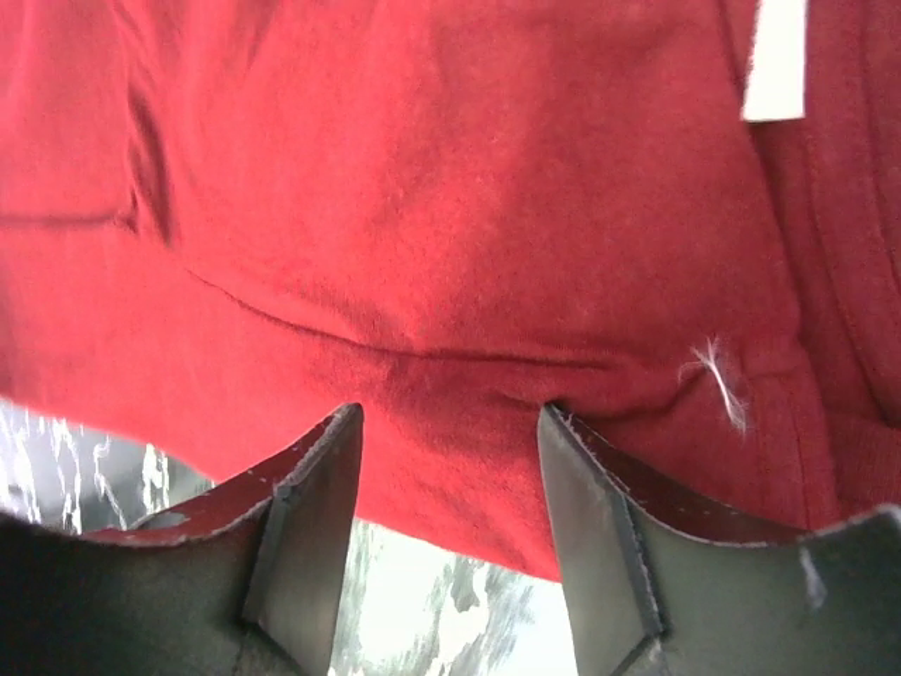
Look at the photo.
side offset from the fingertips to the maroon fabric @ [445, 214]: 0.1 cm left.
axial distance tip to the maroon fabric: 4.2 cm.
